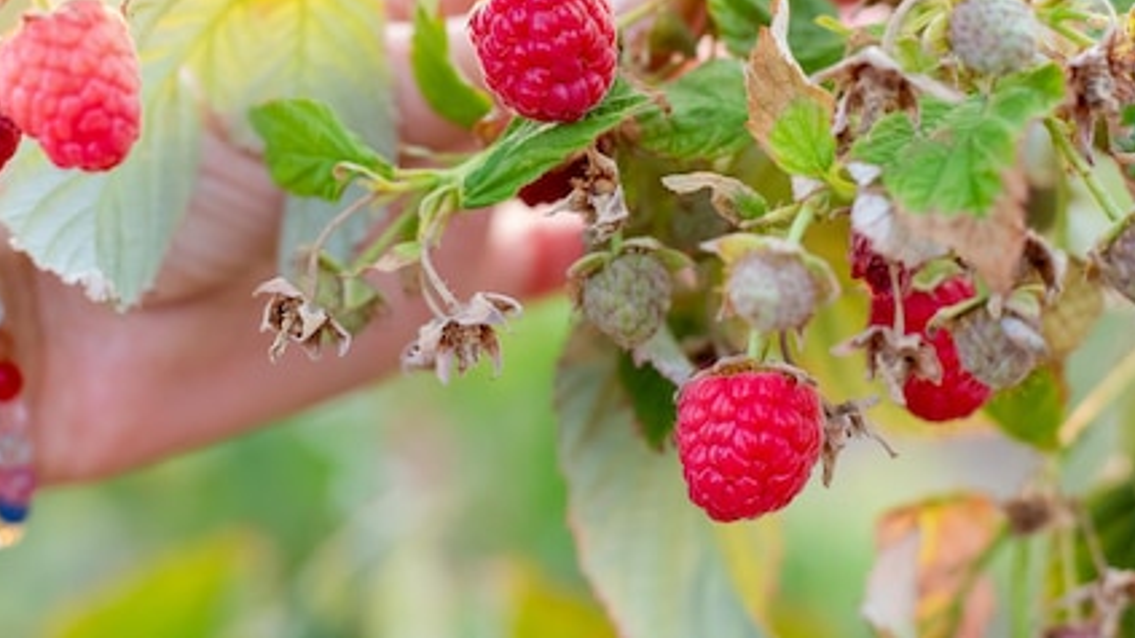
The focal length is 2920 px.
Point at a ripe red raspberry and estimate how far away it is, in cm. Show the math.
Pixel: (73, 84)
Edge pixels: (49, 12), (100, 170)
Size in the image = √((100 − 49)² + (170 − 12)²) = 166 px
True size ≈ 2.1 cm
Distance = focal length × true size ÷ size in the image = 2920 × 2.1 ÷ 166 = 36.9 cm
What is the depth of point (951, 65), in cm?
37.4
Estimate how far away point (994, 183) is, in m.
0.355
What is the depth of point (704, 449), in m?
0.383
